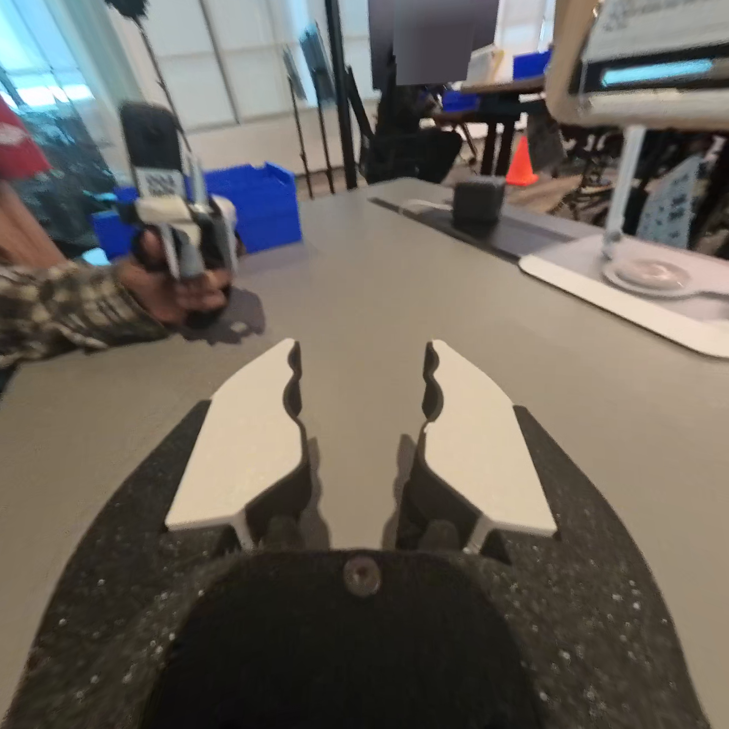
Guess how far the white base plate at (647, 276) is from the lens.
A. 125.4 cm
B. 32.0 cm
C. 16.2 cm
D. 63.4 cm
B
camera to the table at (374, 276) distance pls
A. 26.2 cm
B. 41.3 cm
B
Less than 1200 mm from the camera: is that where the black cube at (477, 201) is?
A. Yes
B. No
A
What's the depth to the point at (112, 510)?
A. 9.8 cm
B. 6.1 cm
B
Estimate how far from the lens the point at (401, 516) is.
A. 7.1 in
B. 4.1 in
A
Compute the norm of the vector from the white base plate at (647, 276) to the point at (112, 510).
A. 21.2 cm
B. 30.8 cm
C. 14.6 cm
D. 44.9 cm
D
